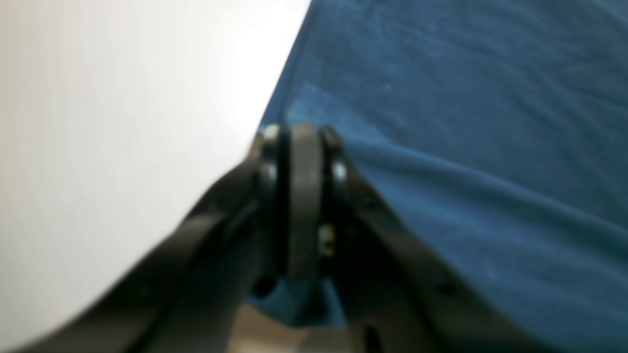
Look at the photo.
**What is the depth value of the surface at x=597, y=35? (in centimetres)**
27.0 centimeters

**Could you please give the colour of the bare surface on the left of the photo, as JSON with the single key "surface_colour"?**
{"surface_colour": "white"}

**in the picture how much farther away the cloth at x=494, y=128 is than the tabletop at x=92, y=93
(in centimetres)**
3.4 centimeters

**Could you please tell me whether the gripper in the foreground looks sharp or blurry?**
Blurry

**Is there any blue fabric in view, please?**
Yes, there is.

